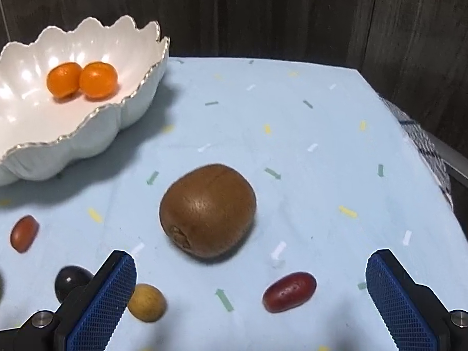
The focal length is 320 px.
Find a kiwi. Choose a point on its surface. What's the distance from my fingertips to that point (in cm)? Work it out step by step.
Where the fingertips would meet: pixel (252, 252), depth ≈ 12.9 cm
Kiwi: pixel (208, 218), depth ≈ 17.2 cm
Forward = object depth - fingertip depth = 17.2 - 12.9 = 4.3 cm
Right of the fingertips ≈ -2.4 cm
Down from the fingertips ≈ -0.7 cm
Distance = sqrt(forward^2 + right^2 + down^2) = sqrt(4.3^2 + (-2.4)^2 + (-0.7)^2) = 5.0 cm
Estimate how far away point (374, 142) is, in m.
0.280
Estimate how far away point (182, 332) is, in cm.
15.9
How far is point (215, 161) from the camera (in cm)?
26.2
